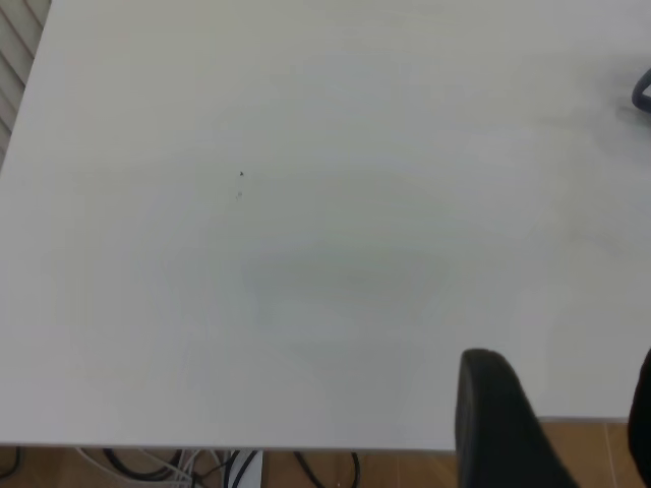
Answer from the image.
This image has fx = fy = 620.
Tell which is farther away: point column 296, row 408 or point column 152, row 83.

Point column 152, row 83.

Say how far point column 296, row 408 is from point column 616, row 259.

28cm.

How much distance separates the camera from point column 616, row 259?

51cm.

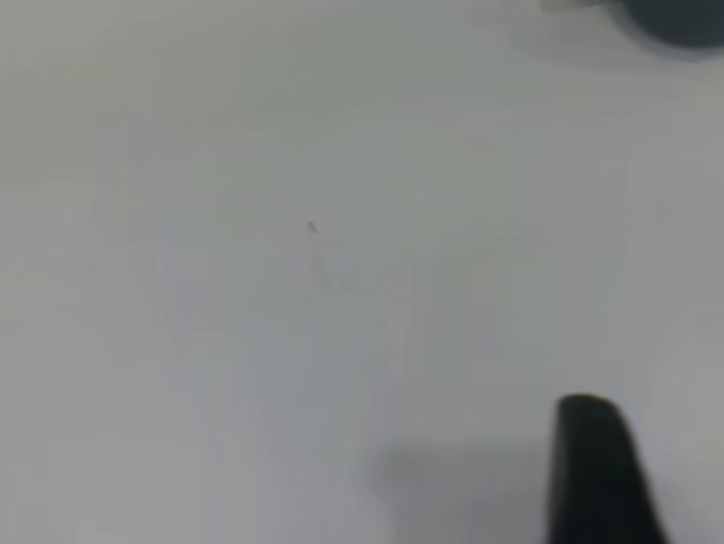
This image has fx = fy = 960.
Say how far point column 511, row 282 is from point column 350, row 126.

13cm.

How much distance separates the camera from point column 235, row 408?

52cm.

